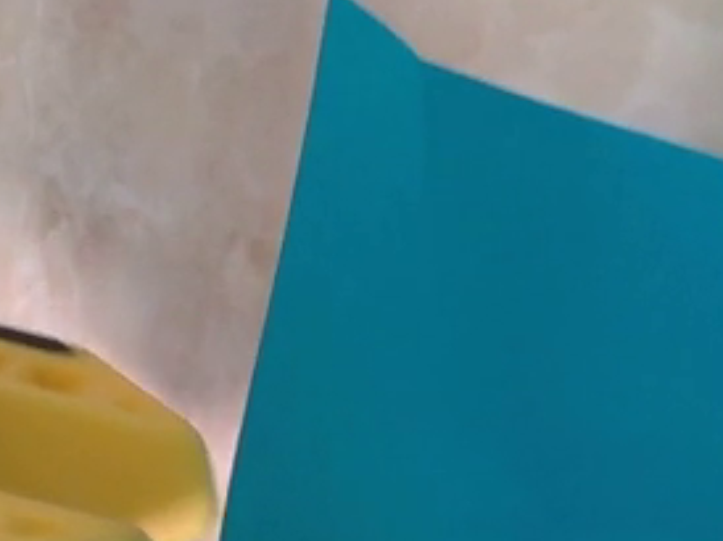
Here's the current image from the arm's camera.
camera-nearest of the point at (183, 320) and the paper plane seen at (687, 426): the paper plane seen at (687, 426)
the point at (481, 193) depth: 14.8 centimeters
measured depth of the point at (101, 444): 14.0 centimeters
